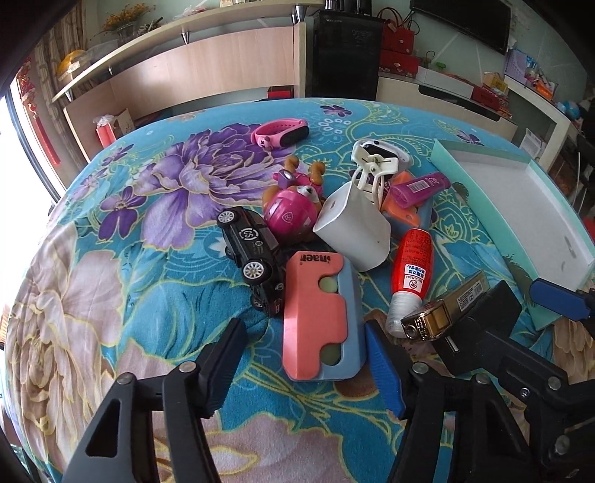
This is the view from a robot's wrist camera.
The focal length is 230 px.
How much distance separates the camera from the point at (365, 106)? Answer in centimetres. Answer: That's 29.5 cm.
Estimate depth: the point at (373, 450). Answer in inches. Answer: Its depth is about 3.3 in.
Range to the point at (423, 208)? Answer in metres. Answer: It's roughly 0.159 m from the lens.
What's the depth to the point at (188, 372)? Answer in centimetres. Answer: It's 6.9 cm away.
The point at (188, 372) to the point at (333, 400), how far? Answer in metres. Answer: Approximately 0.073 m.
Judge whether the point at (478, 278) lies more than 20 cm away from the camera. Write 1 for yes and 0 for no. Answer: 0
